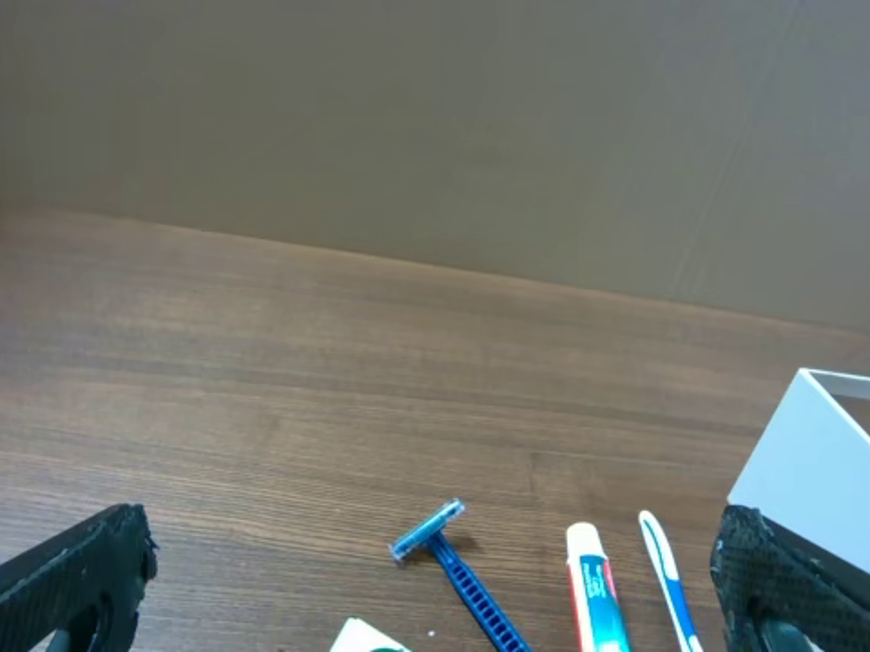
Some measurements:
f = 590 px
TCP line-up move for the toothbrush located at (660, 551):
Right by 12.1 cm, then down by 17.3 cm.
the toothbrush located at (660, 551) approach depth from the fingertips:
15.7 cm.
